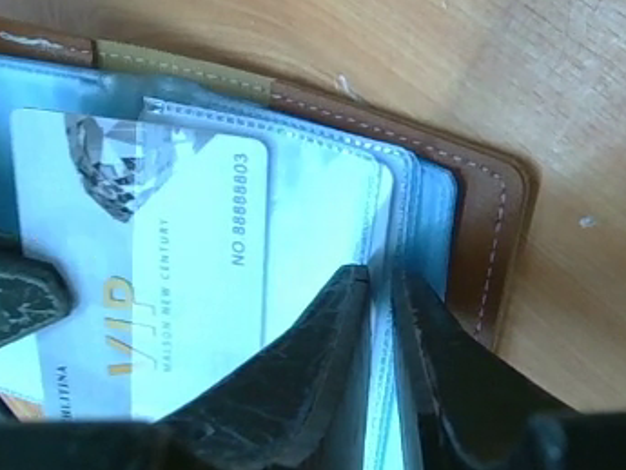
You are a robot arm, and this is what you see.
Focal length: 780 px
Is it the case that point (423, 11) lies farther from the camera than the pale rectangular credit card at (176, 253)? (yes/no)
No
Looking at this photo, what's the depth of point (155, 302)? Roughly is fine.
18 centimeters
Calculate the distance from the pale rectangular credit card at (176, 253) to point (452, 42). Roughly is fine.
8 centimeters
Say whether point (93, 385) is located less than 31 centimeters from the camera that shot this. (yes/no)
Yes
